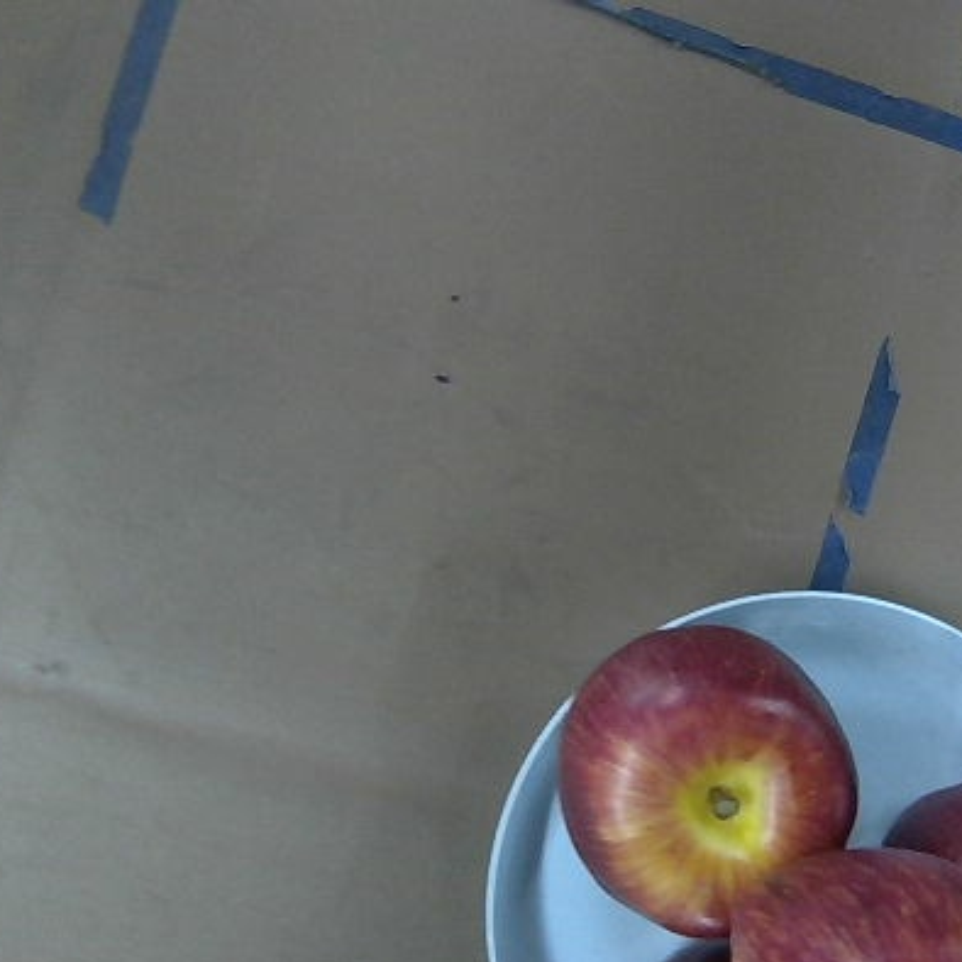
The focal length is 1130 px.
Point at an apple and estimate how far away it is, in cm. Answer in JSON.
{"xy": [706, 770], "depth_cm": 26.8}
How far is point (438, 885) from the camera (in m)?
0.335
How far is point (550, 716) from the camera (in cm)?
33.6
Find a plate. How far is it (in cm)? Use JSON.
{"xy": [933, 709], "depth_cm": 33.5}
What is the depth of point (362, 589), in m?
0.331
